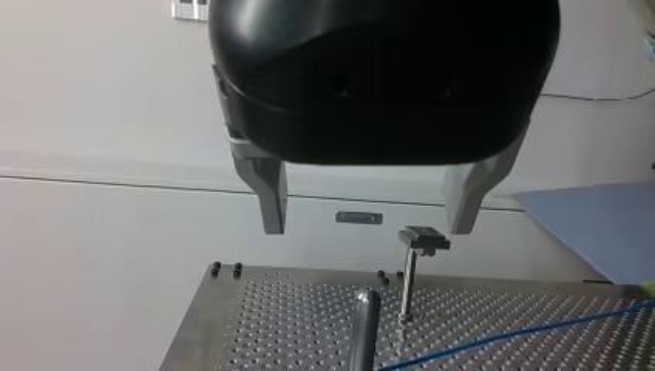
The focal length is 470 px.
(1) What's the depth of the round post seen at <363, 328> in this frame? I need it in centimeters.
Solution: about 20.6 centimeters
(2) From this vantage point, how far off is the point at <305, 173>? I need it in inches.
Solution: about 51.4 inches
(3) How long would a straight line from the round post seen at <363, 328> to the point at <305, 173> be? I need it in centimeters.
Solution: about 111.2 centimeters
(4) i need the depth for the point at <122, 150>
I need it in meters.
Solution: about 1.213 meters
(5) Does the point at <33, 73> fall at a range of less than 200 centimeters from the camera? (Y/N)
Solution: Y
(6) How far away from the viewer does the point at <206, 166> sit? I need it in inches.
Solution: about 49.1 inches
